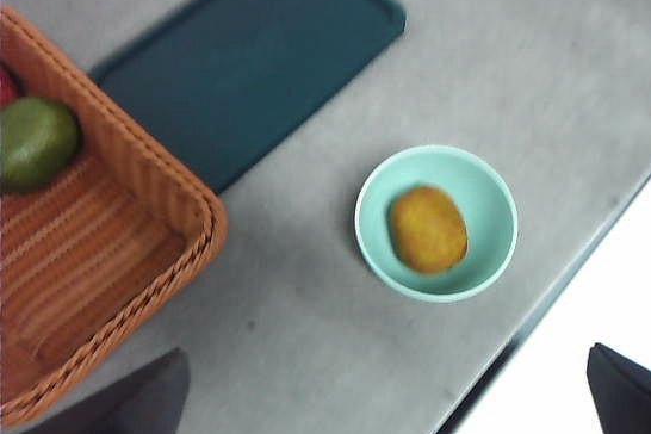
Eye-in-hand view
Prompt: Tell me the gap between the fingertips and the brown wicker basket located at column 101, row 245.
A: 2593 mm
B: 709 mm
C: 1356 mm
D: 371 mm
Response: D

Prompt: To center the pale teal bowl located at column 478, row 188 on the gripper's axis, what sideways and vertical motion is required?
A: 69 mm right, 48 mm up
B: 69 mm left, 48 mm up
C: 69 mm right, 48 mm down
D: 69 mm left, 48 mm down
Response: C

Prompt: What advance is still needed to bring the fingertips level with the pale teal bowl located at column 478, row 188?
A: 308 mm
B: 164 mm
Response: A

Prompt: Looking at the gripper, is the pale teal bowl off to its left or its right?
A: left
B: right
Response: B

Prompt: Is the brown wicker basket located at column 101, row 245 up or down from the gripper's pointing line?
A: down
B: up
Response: A

